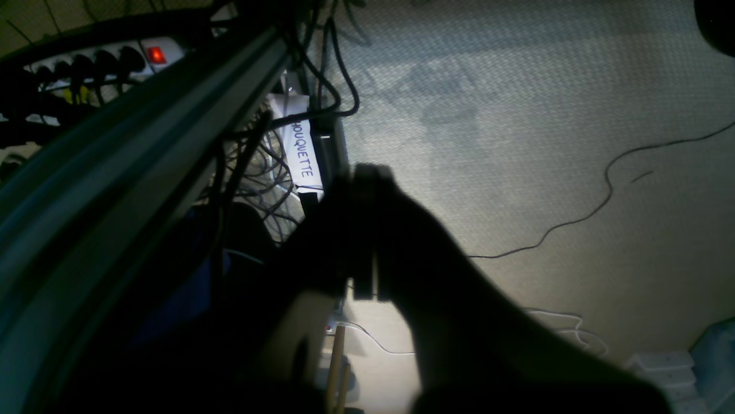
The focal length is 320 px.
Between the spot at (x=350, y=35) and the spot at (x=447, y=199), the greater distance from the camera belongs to the spot at (x=447, y=199).
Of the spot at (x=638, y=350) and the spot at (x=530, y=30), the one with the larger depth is the spot at (x=638, y=350).
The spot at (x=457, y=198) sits 27.3 inches from the camera.
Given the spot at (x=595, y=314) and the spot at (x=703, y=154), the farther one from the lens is the spot at (x=595, y=314).
